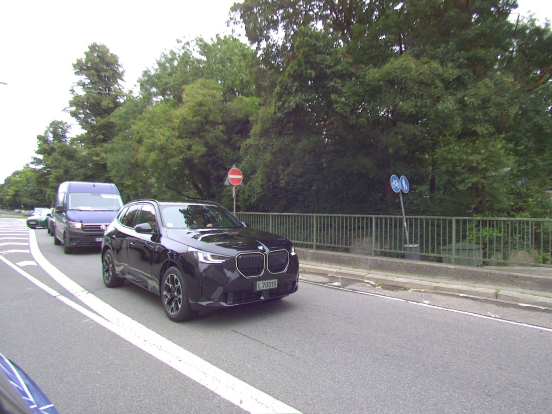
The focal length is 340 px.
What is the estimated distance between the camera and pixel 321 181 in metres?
16.5

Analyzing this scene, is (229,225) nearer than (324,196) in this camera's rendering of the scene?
Yes

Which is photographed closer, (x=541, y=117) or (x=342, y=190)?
(x=541, y=117)

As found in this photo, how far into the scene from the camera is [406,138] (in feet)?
45.9

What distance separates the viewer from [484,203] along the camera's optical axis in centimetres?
1198

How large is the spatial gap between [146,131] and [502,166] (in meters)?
19.1

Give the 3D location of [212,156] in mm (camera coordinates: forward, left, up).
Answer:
(21923, 3975, 3076)

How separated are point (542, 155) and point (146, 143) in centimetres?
1974

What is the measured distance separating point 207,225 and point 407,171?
1105 centimetres

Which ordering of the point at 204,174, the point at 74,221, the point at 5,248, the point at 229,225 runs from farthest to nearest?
the point at 204,174 > the point at 5,248 > the point at 74,221 > the point at 229,225

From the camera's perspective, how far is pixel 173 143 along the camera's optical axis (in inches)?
759

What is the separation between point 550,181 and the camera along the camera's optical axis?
12.9m

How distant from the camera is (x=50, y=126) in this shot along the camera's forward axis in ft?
195

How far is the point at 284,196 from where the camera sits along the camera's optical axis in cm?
1889

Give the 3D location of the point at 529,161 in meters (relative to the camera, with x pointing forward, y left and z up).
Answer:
(12.58, -9.57, 1.68)

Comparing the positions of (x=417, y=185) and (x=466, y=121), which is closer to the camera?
(x=466, y=121)

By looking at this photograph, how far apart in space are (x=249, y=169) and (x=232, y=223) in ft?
46.1

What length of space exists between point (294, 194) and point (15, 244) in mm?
13330

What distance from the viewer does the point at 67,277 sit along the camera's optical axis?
7.95m

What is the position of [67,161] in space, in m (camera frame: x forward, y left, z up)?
(43.58, 25.57, 5.44)

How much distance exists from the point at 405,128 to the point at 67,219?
508 inches

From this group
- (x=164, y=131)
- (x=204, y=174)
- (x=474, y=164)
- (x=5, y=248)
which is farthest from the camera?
(x=204, y=174)

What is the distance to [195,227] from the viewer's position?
6779mm
